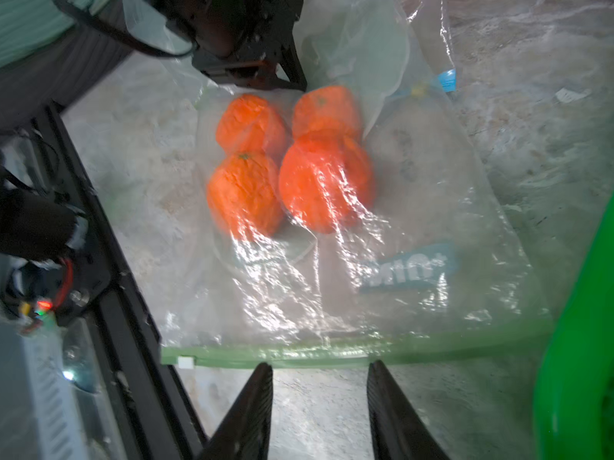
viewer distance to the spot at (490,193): 20.6 cm
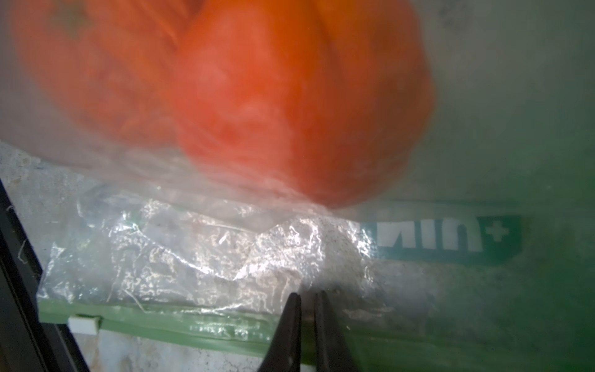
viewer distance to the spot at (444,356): 8.5 cm
